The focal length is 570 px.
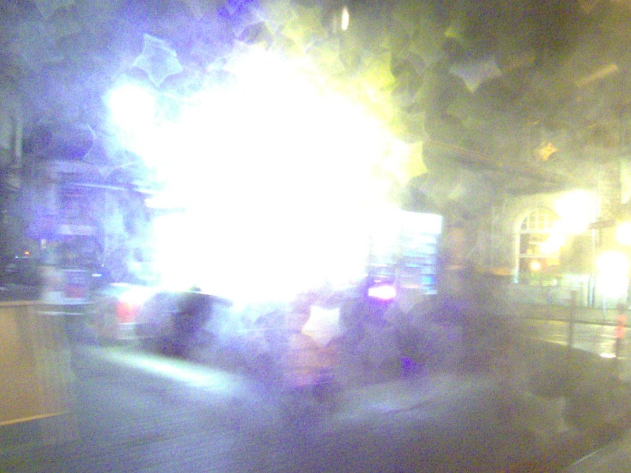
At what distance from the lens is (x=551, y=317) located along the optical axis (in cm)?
1845

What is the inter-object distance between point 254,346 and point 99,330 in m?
3.32

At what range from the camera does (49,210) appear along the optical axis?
13.9m

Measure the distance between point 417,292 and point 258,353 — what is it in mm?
2426

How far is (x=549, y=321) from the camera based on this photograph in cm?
1657

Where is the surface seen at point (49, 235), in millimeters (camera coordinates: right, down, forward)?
(-6732, -32, 13890)

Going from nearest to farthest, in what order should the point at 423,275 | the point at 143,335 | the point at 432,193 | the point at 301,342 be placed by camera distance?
1. the point at 301,342
2. the point at 432,193
3. the point at 143,335
4. the point at 423,275

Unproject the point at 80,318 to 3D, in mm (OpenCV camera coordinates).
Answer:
(-5288, 1783, 12370)

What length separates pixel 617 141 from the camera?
22.2 meters

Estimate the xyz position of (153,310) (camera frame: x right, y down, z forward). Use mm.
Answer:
(-2641, 1159, 9087)

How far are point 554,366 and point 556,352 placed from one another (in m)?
1.49

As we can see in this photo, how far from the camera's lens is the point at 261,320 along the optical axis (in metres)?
7.58

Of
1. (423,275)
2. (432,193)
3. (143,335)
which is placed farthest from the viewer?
(423,275)

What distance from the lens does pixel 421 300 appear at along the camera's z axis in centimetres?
830

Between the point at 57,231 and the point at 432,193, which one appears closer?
the point at 432,193

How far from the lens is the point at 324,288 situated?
6040 millimetres

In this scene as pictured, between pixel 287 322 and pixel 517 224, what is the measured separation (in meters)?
20.3

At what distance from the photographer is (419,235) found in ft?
28.5

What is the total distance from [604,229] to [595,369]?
15.4 metres

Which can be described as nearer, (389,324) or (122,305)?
(389,324)

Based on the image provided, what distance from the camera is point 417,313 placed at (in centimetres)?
825

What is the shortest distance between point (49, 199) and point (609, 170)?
19.1 m

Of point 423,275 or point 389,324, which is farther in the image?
point 423,275
